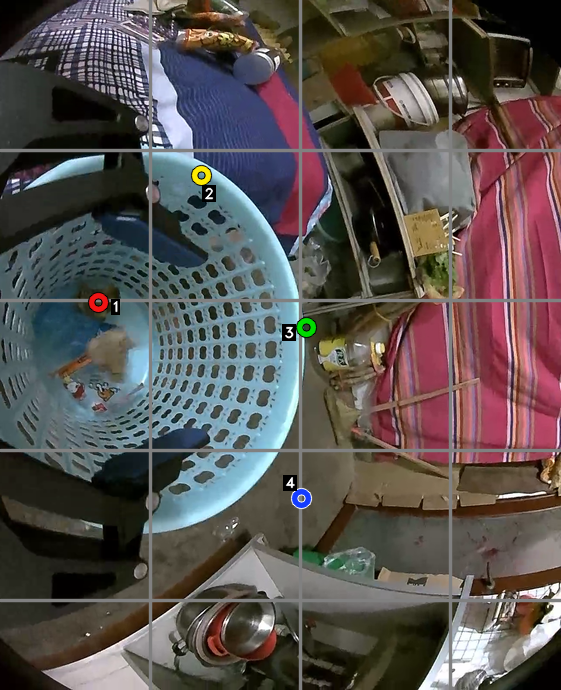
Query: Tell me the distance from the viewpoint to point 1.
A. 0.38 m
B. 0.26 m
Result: B
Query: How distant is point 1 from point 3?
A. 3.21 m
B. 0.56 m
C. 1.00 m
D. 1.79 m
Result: C
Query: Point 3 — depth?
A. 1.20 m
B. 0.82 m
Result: A
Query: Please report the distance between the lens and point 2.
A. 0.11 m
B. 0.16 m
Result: B
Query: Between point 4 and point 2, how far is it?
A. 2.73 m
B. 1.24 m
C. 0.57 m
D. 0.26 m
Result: B
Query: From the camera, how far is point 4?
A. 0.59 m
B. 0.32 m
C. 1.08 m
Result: C
